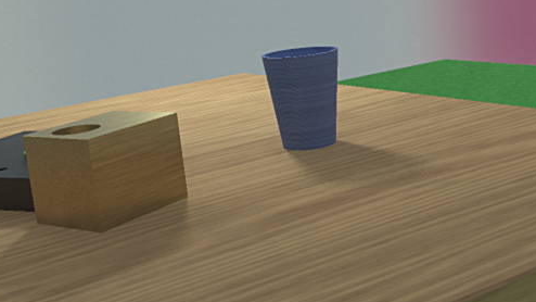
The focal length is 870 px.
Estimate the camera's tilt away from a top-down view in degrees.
77

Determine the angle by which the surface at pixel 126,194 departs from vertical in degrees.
0

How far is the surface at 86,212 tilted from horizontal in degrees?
90

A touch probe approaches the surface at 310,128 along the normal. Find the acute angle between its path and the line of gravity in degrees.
83

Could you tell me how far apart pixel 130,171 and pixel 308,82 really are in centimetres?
22.0

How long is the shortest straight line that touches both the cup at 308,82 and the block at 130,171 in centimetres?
14.8

